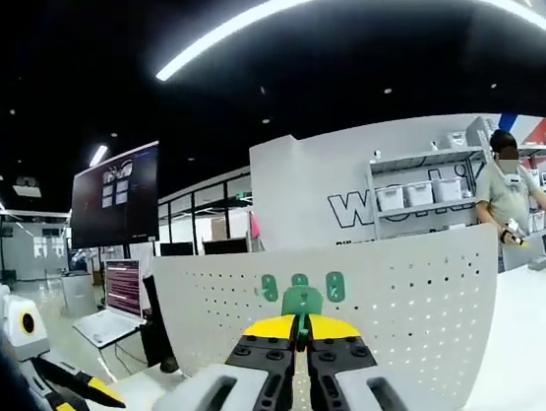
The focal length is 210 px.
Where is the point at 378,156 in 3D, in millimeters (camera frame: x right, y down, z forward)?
(1107, -544, 1981)

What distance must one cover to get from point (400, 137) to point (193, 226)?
14.695 ft

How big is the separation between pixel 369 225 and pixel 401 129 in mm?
1445

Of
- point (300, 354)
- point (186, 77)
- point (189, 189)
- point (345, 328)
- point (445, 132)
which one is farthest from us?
point (189, 189)

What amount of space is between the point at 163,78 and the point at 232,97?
975mm

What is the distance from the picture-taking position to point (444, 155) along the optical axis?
172.4 cm

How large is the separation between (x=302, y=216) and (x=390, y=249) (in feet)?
8.269

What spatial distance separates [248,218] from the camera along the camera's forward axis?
2842 mm

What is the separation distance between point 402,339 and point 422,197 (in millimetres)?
2048

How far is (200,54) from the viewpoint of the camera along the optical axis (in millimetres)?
1248

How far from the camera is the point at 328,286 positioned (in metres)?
0.261

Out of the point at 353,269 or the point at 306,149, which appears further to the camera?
the point at 306,149

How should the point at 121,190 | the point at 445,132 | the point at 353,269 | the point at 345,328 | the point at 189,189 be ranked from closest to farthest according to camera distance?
the point at 345,328, the point at 353,269, the point at 121,190, the point at 445,132, the point at 189,189

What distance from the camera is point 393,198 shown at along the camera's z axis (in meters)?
1.846

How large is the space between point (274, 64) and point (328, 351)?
226.3 centimetres

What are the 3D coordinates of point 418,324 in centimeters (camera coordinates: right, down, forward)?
(19.1, 16.0, 19.5)

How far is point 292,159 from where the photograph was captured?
113.44 inches

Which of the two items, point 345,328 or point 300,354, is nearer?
point 345,328

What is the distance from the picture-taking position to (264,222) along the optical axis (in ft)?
9.619

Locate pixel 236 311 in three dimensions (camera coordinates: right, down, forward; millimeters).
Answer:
(-69, 185, 331)

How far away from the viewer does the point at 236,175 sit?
4167mm

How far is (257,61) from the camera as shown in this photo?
5.611 feet
